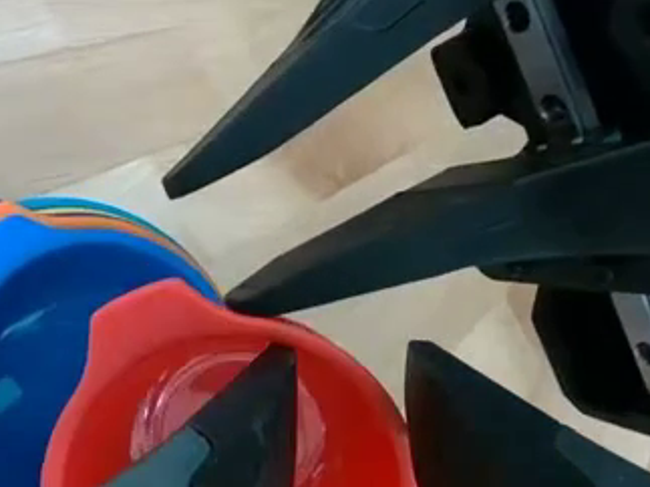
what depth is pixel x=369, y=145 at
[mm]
328

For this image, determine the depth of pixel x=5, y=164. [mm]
201

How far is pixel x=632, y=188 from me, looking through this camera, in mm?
119

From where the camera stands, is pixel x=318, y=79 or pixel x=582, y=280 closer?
pixel x=318, y=79

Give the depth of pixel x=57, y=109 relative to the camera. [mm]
221

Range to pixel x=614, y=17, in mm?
126

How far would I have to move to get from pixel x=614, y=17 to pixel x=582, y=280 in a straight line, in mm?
53

